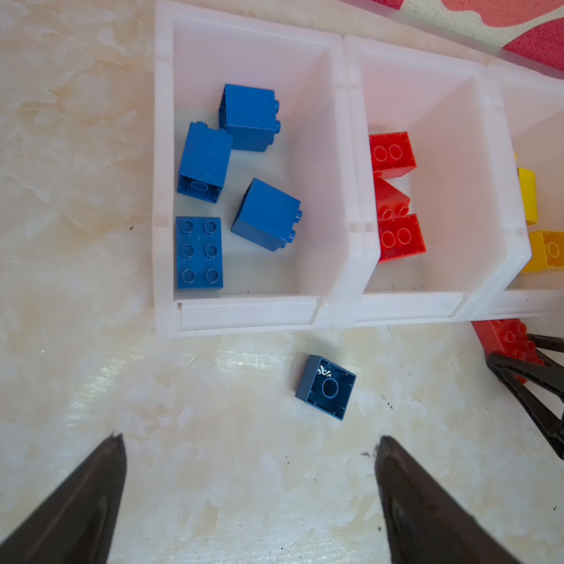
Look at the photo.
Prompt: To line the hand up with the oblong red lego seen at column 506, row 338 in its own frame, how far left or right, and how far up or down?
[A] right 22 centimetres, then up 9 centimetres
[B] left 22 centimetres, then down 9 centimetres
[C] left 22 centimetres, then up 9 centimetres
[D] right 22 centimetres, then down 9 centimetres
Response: D

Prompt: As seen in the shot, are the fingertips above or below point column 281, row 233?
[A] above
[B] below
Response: B

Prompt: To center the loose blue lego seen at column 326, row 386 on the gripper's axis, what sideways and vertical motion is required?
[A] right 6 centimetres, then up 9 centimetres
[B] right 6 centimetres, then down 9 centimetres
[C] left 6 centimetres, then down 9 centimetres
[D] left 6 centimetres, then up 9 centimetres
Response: B

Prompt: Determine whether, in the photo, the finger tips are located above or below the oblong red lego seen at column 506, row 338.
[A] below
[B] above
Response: A

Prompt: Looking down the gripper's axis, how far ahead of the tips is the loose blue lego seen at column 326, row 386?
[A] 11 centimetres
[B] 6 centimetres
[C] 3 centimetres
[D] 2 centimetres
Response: A

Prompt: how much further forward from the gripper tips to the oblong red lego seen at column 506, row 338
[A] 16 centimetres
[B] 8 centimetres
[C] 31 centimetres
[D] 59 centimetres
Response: A

